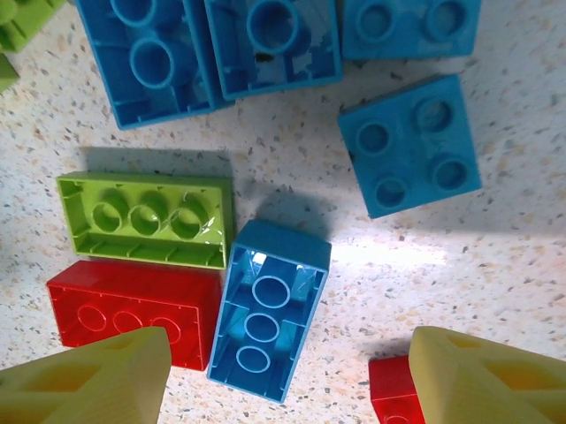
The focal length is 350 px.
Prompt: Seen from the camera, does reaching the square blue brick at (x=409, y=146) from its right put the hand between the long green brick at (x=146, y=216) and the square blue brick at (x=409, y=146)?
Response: no

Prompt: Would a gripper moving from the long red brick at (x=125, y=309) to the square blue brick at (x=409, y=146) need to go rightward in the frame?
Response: yes

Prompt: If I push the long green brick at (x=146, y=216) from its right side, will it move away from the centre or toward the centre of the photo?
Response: away from the centre

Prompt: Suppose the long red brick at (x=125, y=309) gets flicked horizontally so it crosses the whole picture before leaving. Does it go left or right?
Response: right

